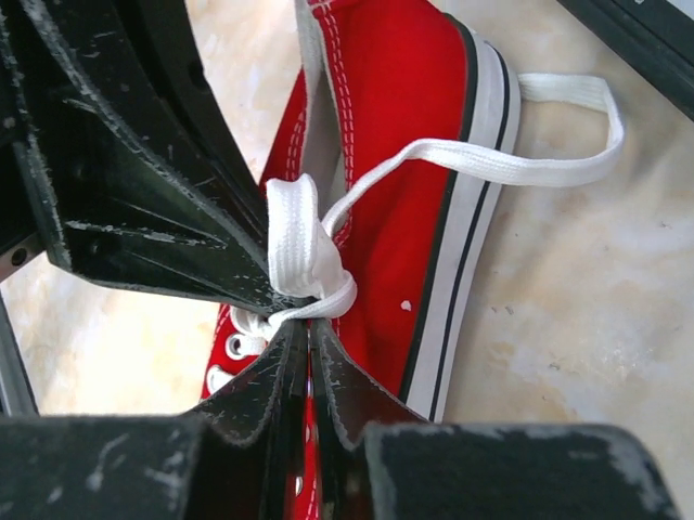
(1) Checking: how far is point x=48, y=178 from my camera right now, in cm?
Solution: approx. 12cm
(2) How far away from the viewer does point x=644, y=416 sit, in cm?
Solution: approx. 13cm
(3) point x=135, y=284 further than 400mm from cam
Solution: nope
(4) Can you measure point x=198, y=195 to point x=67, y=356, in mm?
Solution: approx. 307mm
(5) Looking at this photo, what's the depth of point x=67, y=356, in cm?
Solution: approx. 35cm
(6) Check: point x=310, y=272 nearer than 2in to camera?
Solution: nope
